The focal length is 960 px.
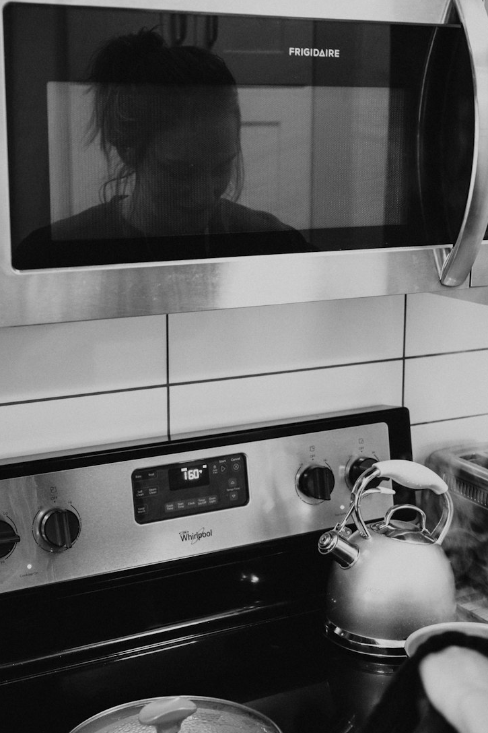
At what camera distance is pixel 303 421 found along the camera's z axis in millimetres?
1397

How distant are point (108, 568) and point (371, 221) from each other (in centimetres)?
58

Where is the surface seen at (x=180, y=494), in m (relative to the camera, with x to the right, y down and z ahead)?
(-0.09, 0.17, 1.31)

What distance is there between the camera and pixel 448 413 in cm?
158

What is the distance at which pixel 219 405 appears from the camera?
54.5 inches

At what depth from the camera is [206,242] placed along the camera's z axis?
95 centimetres

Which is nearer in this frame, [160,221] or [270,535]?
[160,221]

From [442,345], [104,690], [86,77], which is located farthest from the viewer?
[442,345]

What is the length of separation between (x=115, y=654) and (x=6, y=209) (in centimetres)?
68

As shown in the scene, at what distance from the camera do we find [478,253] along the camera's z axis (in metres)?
1.08

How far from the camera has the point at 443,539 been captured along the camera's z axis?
4.73 feet

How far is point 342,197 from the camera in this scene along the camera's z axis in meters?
1.01

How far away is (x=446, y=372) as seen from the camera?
5.15 feet

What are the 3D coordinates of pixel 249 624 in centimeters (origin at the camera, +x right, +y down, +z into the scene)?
(1, 37, 137)

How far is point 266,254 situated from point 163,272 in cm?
11

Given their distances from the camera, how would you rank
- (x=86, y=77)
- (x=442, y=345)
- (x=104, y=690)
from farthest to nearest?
(x=442, y=345) > (x=104, y=690) > (x=86, y=77)

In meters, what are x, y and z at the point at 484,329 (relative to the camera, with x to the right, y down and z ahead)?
(0.40, -0.06, 1.59)

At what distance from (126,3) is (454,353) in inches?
35.1

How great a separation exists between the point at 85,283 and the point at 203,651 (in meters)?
0.61

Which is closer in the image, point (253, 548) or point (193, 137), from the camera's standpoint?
point (193, 137)

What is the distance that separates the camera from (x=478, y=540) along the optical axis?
1.47 metres

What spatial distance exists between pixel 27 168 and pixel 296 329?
63cm

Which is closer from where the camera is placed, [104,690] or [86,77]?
[86,77]
